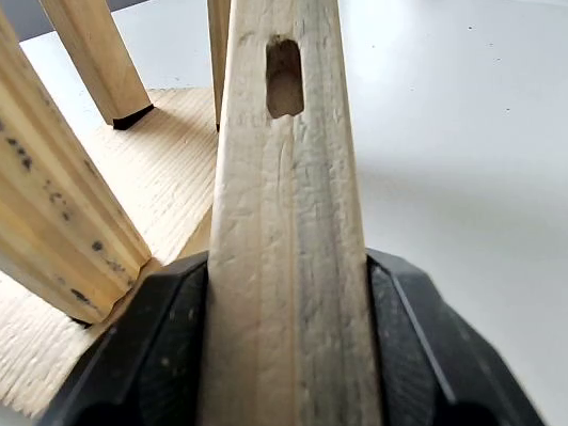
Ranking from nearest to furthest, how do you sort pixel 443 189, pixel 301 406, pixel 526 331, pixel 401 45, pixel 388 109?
pixel 301 406, pixel 526 331, pixel 443 189, pixel 388 109, pixel 401 45

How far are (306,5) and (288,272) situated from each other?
91 mm

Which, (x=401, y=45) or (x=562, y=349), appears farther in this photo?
(x=401, y=45)

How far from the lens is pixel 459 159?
0.630ft

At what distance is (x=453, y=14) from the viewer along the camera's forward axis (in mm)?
375

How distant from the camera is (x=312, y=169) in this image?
9.1cm

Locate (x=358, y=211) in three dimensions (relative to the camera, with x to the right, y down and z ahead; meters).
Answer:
(0.020, 0.000, 0.085)

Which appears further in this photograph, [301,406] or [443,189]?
[443,189]

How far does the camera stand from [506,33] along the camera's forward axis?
0.31m

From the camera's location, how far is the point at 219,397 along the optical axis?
6.7cm

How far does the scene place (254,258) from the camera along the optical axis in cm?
8.1

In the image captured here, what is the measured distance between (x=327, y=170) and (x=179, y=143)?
0.20 meters

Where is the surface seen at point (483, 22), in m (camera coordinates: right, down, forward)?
(0.204, -0.194, 0.341)

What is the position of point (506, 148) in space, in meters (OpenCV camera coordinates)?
(0.132, -0.038, 0.191)

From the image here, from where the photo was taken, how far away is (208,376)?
0.227ft

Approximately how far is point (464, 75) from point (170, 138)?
0.24 meters

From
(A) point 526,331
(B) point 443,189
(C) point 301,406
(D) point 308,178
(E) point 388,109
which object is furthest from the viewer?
(E) point 388,109

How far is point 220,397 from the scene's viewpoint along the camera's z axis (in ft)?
0.22

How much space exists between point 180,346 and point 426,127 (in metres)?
0.21

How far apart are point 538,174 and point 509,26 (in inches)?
9.37

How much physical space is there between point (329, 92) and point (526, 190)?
0.13 metres

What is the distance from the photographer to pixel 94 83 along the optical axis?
270 millimetres

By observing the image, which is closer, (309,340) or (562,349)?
(309,340)
